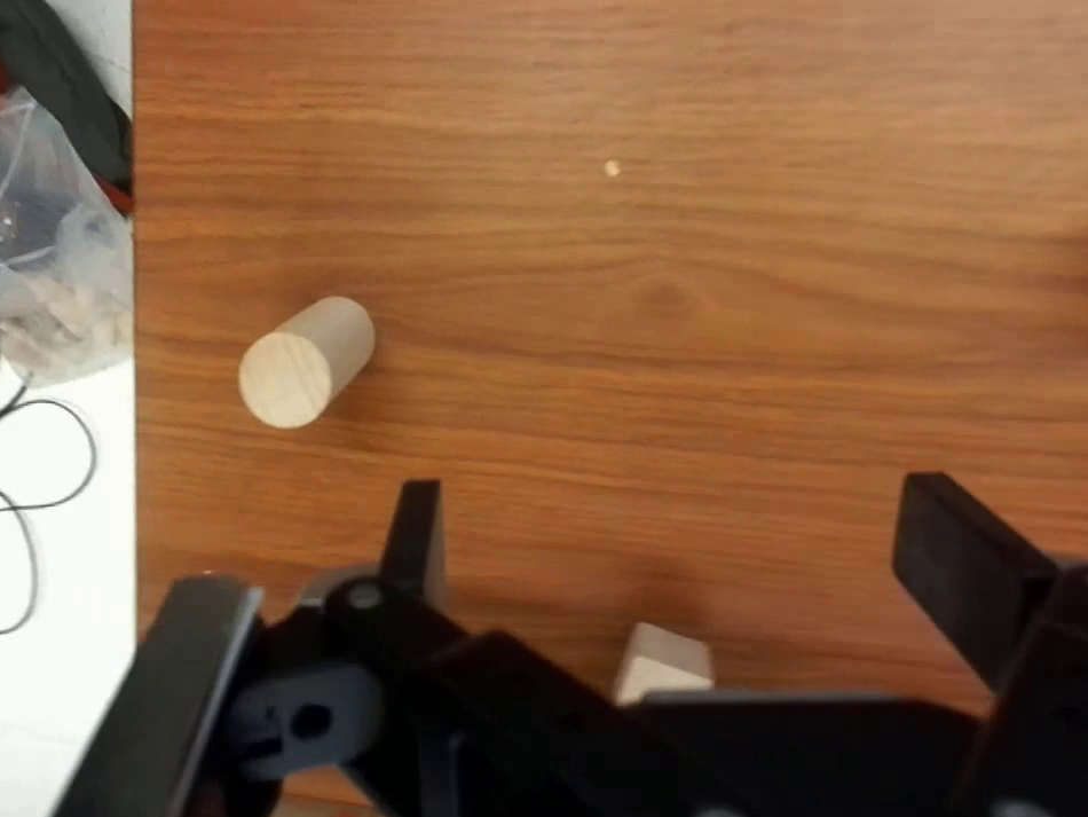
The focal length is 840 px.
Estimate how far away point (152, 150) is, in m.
0.334
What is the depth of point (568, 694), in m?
0.088
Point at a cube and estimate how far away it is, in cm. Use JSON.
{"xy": [665, 662], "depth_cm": 30.6}
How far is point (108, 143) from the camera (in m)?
1.074
